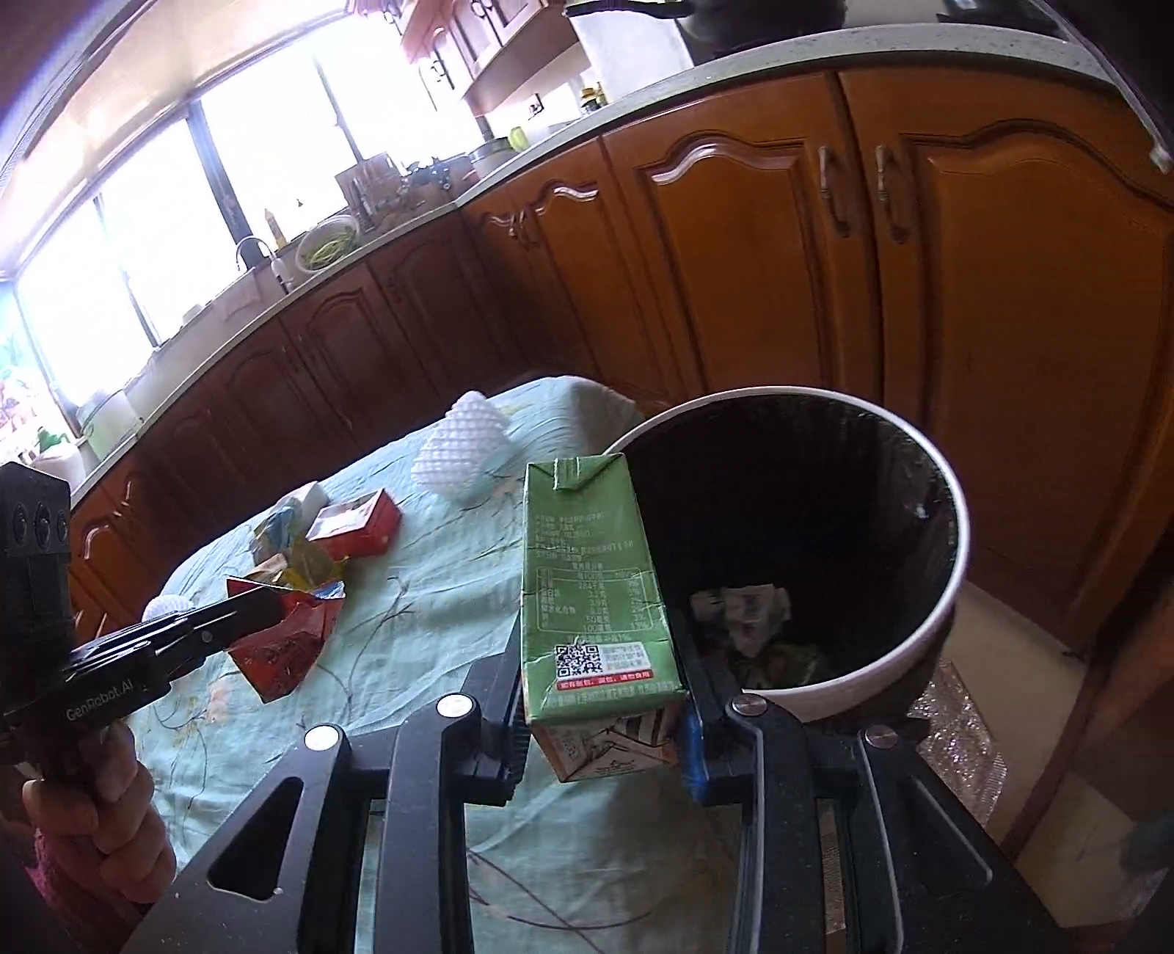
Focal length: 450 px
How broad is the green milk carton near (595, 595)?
1.3 in
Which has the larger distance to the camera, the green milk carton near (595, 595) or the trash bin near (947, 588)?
the trash bin
